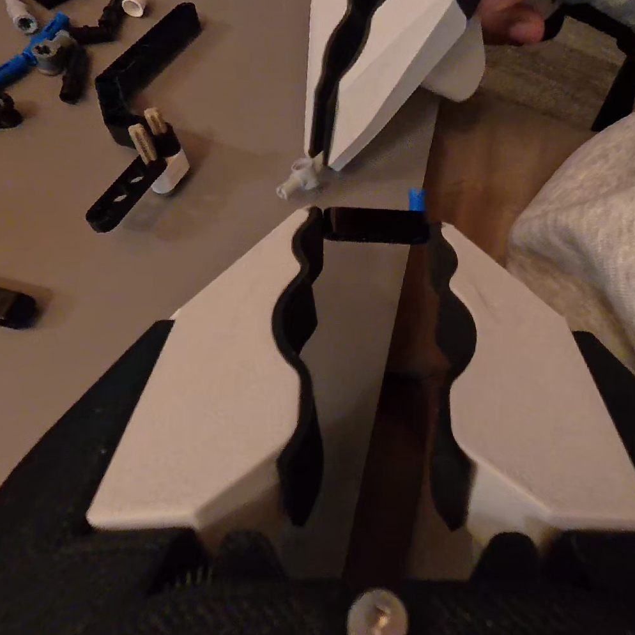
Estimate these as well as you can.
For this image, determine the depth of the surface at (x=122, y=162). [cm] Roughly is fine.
17 cm

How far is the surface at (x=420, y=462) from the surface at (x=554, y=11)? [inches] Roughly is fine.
8 in

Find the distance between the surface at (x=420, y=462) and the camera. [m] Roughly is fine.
0.16 m

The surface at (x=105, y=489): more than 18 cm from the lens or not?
No

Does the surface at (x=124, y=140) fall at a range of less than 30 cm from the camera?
Yes

